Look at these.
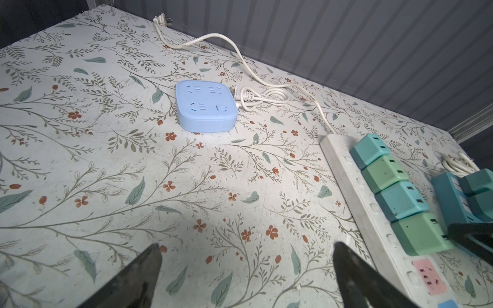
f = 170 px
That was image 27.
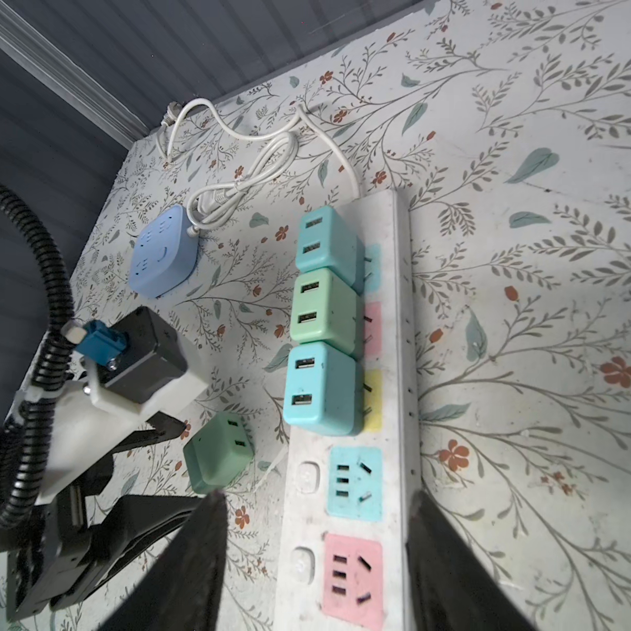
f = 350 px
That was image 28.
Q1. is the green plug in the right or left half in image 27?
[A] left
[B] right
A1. [B] right

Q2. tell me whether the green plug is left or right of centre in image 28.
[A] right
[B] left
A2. [B] left

